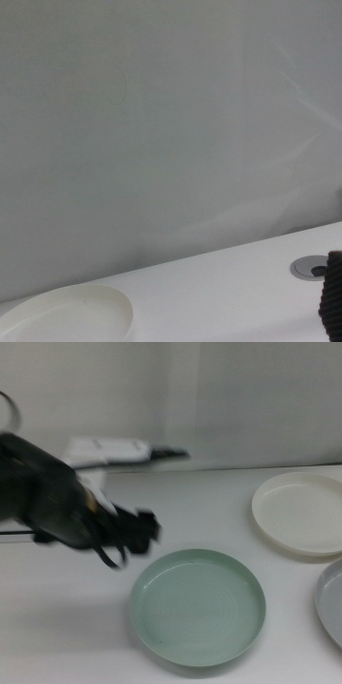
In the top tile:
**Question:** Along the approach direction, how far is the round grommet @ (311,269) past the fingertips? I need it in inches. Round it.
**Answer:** 13 in

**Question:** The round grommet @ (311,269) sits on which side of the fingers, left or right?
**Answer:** right

